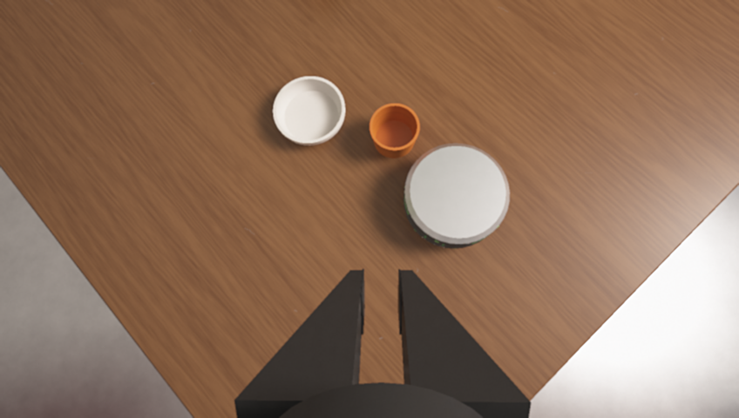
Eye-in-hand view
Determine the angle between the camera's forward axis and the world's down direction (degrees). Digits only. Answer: 13
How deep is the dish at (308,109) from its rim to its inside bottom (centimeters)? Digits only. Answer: 1.4
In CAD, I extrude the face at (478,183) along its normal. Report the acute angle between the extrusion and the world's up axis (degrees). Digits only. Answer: 0
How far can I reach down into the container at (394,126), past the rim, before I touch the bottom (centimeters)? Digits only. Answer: 2.6
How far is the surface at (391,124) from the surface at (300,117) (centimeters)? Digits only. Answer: 8.4
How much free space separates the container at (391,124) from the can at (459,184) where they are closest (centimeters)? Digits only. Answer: 1.3
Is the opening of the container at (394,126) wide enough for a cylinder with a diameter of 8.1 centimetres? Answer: no
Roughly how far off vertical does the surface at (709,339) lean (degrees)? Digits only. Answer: 90
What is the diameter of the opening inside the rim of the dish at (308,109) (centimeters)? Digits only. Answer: 5.9
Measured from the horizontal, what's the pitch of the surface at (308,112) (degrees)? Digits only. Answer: 0
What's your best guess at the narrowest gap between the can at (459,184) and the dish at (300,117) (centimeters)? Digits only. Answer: 7.5
